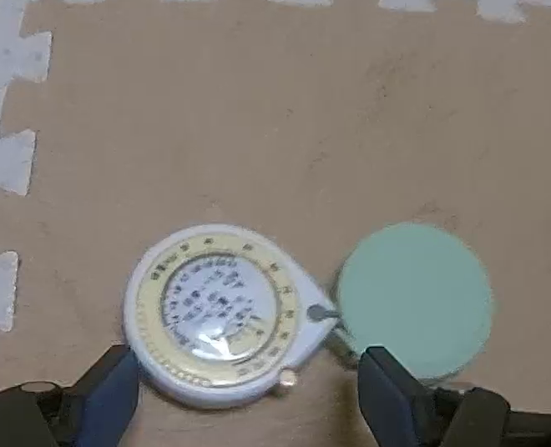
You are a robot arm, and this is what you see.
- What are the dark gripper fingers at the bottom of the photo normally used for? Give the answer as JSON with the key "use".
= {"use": "grasping and holding objects"}
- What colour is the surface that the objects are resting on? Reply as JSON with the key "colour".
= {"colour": "brown"}
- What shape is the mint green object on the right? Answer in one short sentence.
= It is round, like a flat disc.
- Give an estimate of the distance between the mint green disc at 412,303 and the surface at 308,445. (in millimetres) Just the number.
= 51
